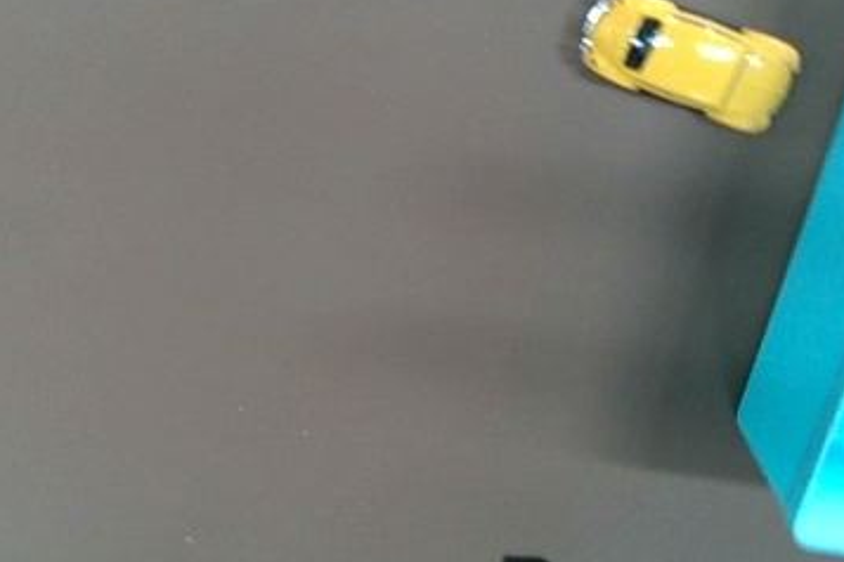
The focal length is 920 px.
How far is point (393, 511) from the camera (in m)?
0.575
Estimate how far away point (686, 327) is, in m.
0.527
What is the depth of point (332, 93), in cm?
49.1
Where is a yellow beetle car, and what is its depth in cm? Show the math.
Pixel: (651, 46)
Endpoints: (585, 24), (786, 94)
Span in the image = sqrt((786 - 585)^2 + (94 - 24)^2) = 213 px
Real span: about 10.7 cm
Distance = focal length * real span / span in the image = 920 * 10.7 / 213 = 46.2 cm
